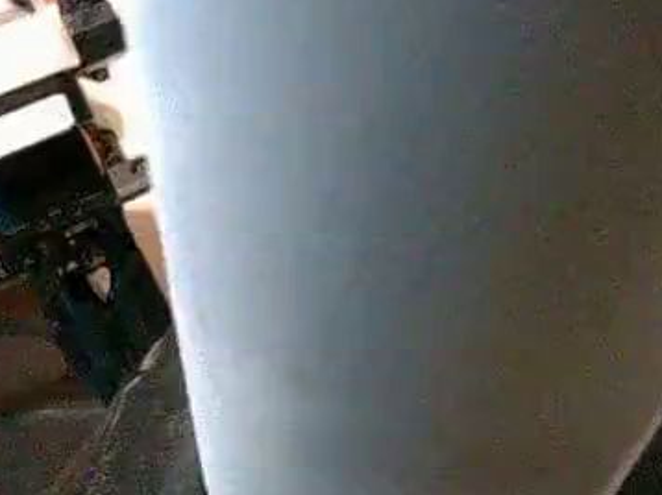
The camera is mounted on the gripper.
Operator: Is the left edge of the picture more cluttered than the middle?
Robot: Yes, it's more cluttered there.
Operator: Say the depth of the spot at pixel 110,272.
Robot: 10.1 in.
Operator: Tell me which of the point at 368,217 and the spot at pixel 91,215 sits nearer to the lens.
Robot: The point at 368,217.
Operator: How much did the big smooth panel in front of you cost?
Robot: I can't tell its price from the photo.
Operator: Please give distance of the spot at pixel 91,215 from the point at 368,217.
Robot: 8.5 in.
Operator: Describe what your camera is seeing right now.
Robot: A large, smooth, pale bluish-grey surface that turns brownish towards the right fills most of the view, with dark, blurry objects and bright patches along the left side.
